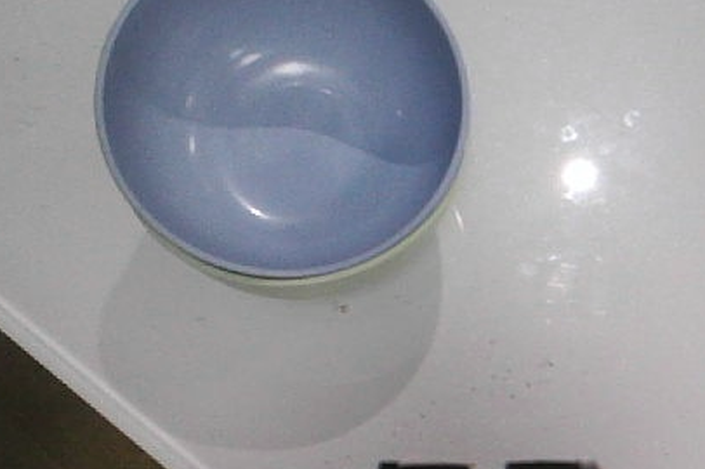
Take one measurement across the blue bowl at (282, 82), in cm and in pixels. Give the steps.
True size ≈ 13.4 cm
Edge pixels: (96, 105), (464, 105)
Apparent size = 464 - 96 = 368 px
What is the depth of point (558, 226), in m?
0.382
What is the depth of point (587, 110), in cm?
40.8
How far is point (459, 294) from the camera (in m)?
0.367
